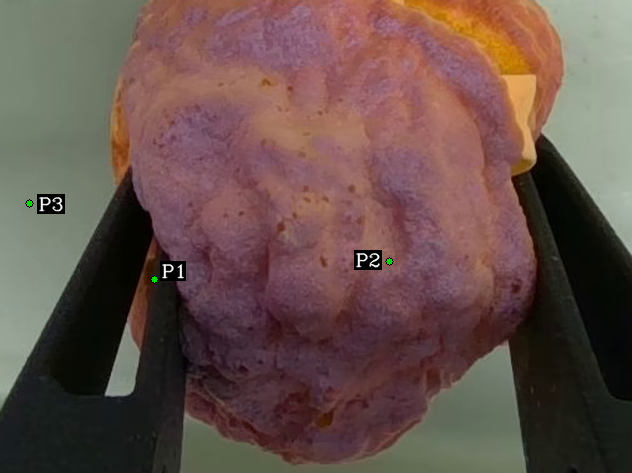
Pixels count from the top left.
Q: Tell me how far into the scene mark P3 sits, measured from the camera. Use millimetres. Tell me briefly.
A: Mark P3 has a depth from the camera of 145 millimeters.
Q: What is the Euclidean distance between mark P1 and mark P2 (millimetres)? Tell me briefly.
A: The actual distance between mark P1 and mark P2 is close to 31 millimeters.
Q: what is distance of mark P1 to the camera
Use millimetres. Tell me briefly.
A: From the lens, mark P1 is about 104 millimeters away.
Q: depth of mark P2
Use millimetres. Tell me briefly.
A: The camera is separated from mark P2 by 95 millimeters.
